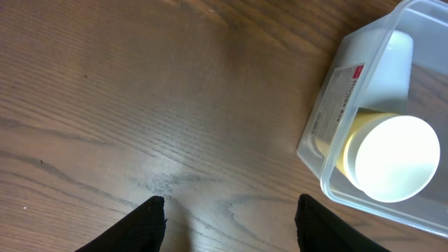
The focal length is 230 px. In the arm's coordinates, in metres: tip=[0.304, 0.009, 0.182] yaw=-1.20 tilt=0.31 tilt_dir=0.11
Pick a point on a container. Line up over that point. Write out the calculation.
Container: at (417, 18)
Where the gripper would land: (212, 128)
Gap right in the picture ≈ 0.179 m
Gap up in the picture ≈ 0.112 m
Picture right, in the arm's axes = (cos(yaw), sin(yaw)) = (cos(-1.20), sin(-1.20)) = (0.362, -0.932)
Picture up, in the arm's axes = (-sin(yaw), cos(yaw)) = (0.932, 0.362)
Move = gap right × picture right + gap up × picture up = 0.179 × (0.362, -0.932) + 0.112 × (0.932, 0.362) = (0.169, -0.126) m
Target = tip + move = (0.304, 0.009) + (0.169, -0.126) = (0.473, -0.117) m
Distance to move = √(0.169² + (-0.126)²) = 0.211 m
Lined up before moving (within 0.02 m)? 0.211 ≥ 0.02, so no
